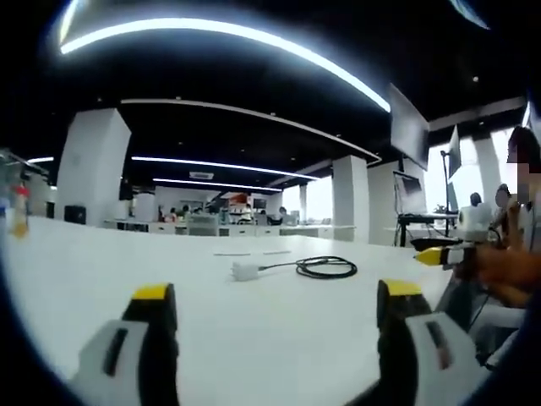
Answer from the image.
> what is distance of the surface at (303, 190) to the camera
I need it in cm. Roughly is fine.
Roughly 616 centimetres from the viewpoint.
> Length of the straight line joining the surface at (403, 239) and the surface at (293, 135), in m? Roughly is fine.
My estimate is 3.49 metres.
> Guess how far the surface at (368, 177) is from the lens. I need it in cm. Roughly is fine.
Estimated at 511 centimetres.
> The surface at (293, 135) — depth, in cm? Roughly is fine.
Close to 384 centimetres.
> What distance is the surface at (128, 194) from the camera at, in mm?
2713 millimetres.
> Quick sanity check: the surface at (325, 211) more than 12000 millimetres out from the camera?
no
